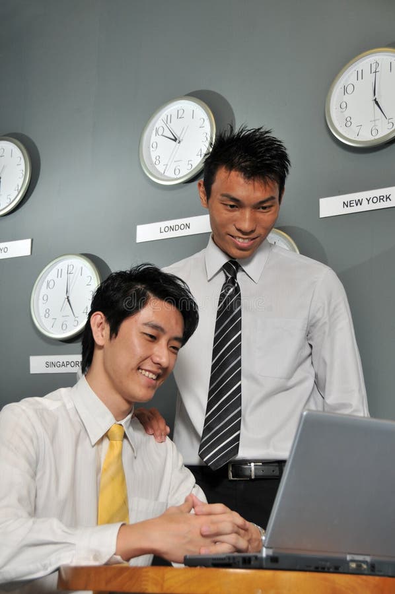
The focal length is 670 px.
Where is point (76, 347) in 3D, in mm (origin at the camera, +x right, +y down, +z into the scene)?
(-596, 250, 3316)

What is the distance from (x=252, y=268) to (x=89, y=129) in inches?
62.7

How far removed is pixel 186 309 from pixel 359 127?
121 cm

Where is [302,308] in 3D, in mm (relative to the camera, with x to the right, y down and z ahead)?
(347, 38, 2223)

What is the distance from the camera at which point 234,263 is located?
7.68ft

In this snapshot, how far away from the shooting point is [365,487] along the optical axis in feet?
3.29

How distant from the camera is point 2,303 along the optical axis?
3615 mm

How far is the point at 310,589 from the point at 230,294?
1.47 metres

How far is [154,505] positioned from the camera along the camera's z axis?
1709 mm

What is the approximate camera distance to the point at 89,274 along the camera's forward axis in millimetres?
3293

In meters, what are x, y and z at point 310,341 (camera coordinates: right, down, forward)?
(0.37, 0.15, 2.22)

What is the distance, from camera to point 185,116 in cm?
307

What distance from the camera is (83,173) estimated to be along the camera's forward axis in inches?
137

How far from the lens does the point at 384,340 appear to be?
2424mm

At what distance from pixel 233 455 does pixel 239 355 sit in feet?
1.07

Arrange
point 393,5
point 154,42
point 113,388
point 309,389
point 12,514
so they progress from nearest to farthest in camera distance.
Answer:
1. point 12,514
2. point 113,388
3. point 309,389
4. point 393,5
5. point 154,42

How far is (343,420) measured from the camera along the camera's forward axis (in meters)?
0.95

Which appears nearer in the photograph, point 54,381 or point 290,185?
point 290,185

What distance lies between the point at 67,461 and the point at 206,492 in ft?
2.55

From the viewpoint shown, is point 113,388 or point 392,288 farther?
point 392,288

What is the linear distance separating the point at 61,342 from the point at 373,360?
1628 mm

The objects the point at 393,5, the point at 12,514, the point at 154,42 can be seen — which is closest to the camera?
the point at 12,514

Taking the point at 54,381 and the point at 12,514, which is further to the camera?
the point at 54,381
